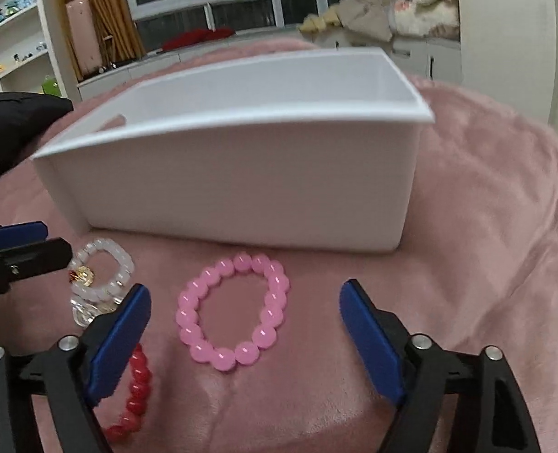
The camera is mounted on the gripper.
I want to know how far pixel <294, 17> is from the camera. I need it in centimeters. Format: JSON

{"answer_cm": 222.9}

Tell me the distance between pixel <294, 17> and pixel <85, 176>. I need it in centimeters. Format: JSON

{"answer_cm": 290.3}

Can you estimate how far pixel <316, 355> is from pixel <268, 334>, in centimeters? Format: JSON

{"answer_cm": 2.7}

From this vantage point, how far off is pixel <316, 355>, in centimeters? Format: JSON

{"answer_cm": 12.1}

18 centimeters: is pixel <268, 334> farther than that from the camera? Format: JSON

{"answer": false}

